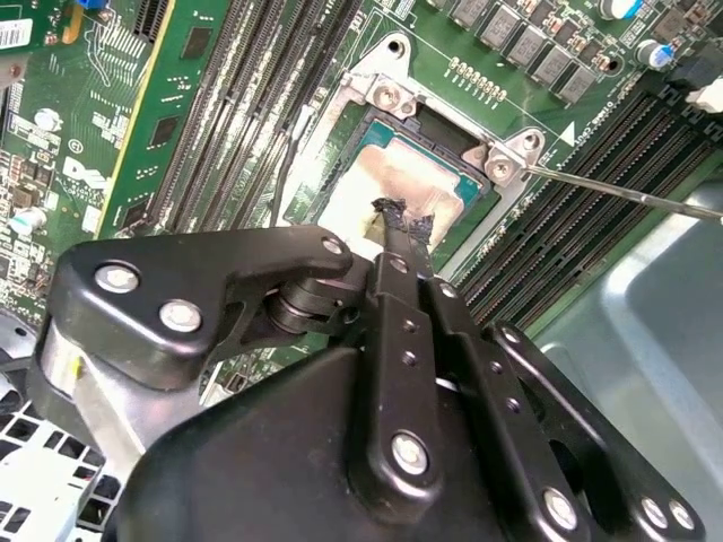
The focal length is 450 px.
The estimated distance from the locking lever seen at (633, 194) to the point at (521, 279) is 8cm.
Out of the locking lever seen at (633, 194) and the point at (521, 279), closest to the camera is the locking lever seen at (633, 194).
A straight line from the point at (94, 269) to the point at (266, 138) would be 10cm long.
Measured from the camera, the farther of the point at (102, 390) and the point at (649, 35) is the point at (649, 35).
The scene depth at the point at (266, 138) is 16cm.
